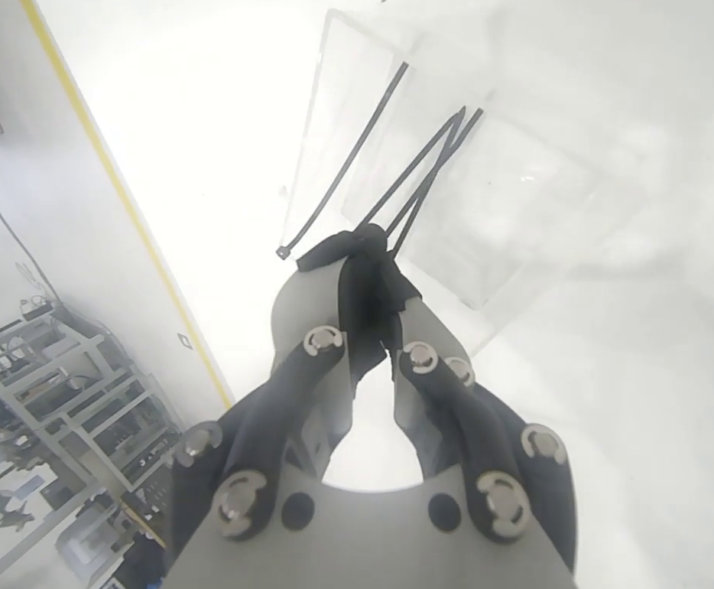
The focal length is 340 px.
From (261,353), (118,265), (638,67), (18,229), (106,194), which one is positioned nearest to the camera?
(638,67)

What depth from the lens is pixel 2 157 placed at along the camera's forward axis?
2.446m

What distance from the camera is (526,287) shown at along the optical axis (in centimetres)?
14.5

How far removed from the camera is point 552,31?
95 millimetres

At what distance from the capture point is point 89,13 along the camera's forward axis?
206 millimetres

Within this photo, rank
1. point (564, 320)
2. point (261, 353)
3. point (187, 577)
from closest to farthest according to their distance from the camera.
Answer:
1. point (187, 577)
2. point (564, 320)
3. point (261, 353)

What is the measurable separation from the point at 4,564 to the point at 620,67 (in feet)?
15.667

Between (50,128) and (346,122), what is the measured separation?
2468 millimetres

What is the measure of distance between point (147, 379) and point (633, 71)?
4125 millimetres

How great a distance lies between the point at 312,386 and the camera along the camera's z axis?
8.5 cm

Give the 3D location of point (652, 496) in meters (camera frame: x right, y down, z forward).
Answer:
(0.144, 0.097, 0.166)

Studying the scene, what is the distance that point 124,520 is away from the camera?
11.983 feet

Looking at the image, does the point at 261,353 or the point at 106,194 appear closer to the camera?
the point at 261,353

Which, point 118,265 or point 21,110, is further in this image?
point 118,265

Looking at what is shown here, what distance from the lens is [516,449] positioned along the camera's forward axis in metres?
0.074

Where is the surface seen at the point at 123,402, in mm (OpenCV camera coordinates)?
(-2338, 1058, 3683)

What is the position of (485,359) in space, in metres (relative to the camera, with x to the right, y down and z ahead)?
(0.069, 0.033, 0.180)

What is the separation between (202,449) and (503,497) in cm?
6.0

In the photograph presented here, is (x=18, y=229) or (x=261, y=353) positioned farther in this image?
(x=18, y=229)

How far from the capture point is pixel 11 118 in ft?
6.624

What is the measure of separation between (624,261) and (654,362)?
0.046 meters

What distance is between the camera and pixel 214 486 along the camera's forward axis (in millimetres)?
72

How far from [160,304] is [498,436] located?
8.545 ft
